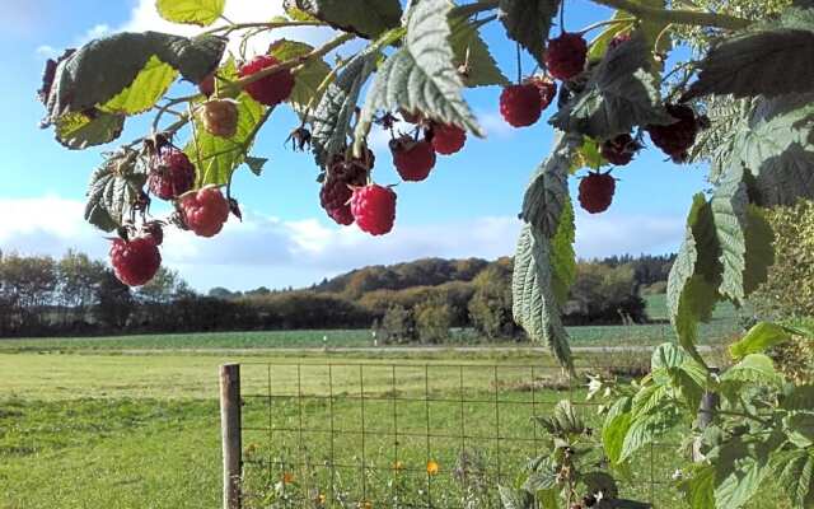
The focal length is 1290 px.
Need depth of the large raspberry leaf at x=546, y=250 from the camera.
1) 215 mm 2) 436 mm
2
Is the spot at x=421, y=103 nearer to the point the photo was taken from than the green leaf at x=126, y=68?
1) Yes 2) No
1
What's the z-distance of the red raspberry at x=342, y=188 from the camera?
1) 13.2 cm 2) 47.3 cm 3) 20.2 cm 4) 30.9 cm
2
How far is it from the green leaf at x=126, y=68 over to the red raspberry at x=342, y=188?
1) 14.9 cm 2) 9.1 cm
2
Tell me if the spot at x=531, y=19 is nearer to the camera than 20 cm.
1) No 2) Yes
1
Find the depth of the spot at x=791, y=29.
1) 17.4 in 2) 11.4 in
1
